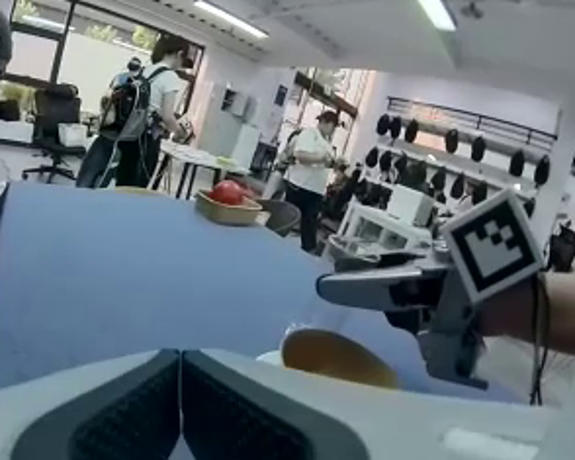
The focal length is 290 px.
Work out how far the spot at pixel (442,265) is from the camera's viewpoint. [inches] ~9.9 inches.
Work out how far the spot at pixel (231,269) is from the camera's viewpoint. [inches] ~18.7 inches.
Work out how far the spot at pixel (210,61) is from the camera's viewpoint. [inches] ~194.7 inches.
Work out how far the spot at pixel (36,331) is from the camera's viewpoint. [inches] ~7.1 inches.
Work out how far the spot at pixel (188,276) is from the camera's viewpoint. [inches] ~15.5 inches.
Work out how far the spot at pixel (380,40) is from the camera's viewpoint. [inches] ~155.2 inches.
